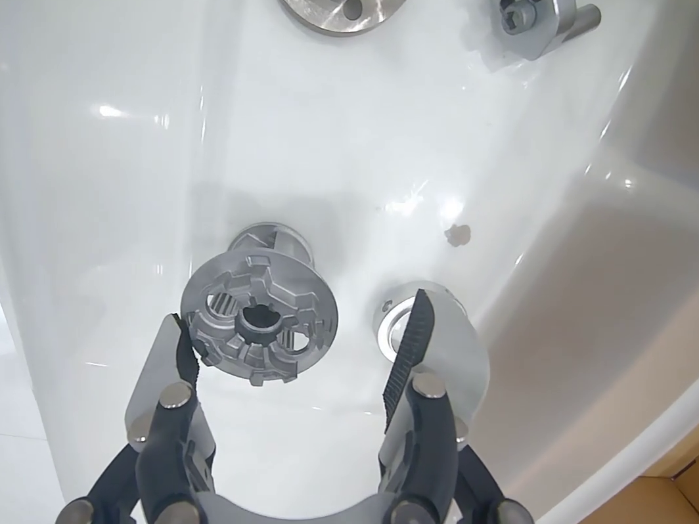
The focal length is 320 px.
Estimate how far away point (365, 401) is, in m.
0.224
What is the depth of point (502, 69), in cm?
12.7
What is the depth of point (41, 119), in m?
0.131
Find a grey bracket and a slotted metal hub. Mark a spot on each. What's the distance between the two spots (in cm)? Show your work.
Grey bracket: pixel (534, 10), depth ≈ 9.7 cm
Slotted metal hub: pixel (259, 313), depth ≈ 11.6 cm
Offset in the image plane ≈ 14.2 cm
Depth offset = 11.6 − 9.7 = 1.9 cm
Total distance = √(offset in the image plane² + depth offset²) = √(14.2² + 1.9²) = 14.3 cm
